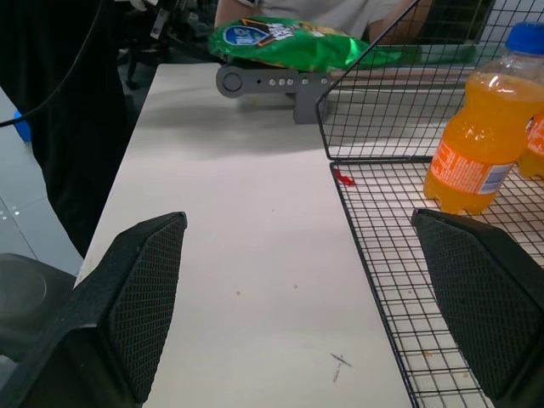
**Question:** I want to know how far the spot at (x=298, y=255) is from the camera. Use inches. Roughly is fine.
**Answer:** 11

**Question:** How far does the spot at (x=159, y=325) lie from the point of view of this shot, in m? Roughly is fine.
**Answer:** 0.08

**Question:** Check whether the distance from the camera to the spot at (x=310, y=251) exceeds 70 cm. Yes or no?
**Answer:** no

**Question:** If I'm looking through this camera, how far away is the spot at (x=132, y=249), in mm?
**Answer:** 71

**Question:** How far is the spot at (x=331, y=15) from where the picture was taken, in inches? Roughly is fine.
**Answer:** 30

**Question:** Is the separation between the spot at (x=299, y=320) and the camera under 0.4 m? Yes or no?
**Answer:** yes

